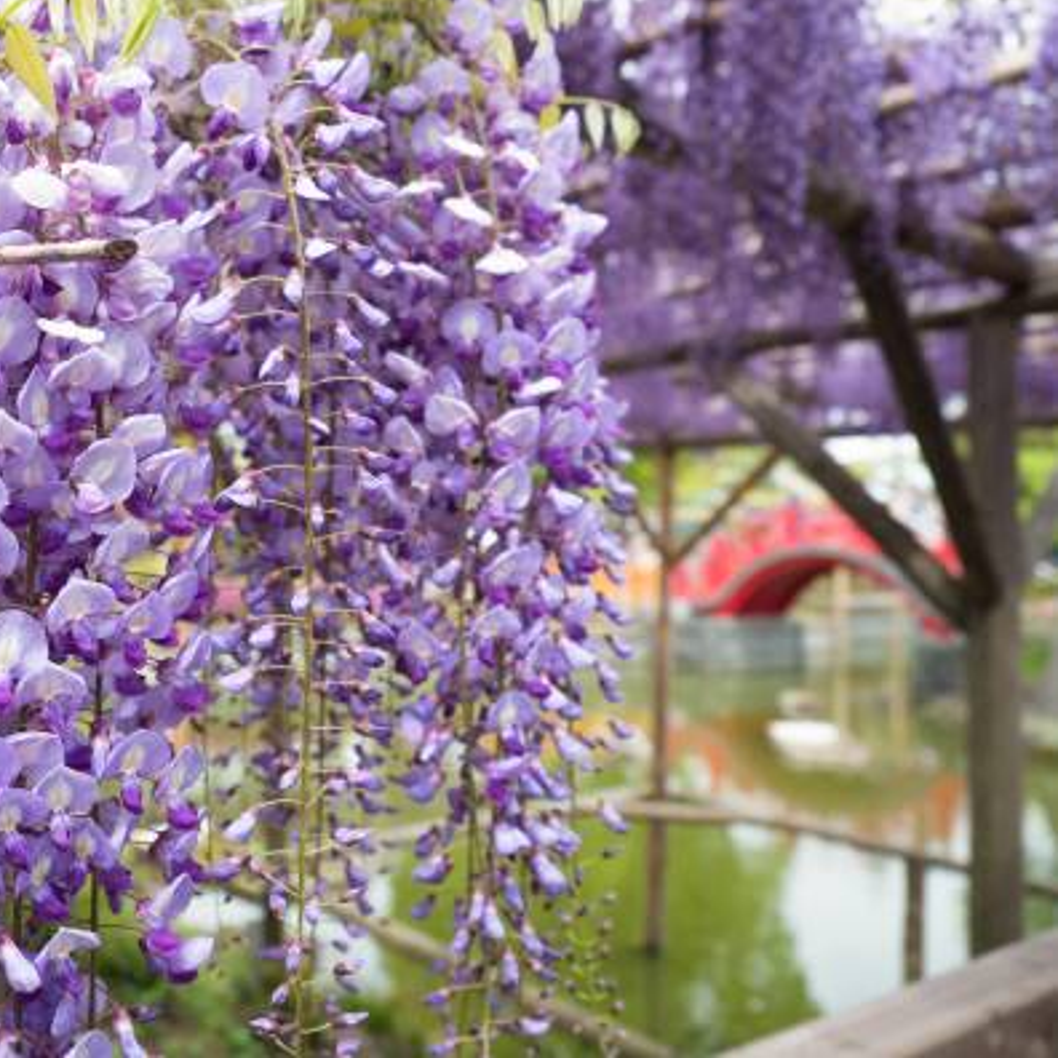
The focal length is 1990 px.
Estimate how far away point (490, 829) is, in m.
0.505
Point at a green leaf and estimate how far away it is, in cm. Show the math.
Location: (30, 65)
Edge pixels: (9, 25), (54, 116)
Size in the image = sqrt((54 - 9)**2 + (116 - 25)**2) = 102 px
Physical size ~ 2.2 cm
Depth = focal length * physical size / size in the image = 1990 * 2.2 / 102 = 42.9 cm
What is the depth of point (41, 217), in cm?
44.0
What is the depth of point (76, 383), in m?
0.431
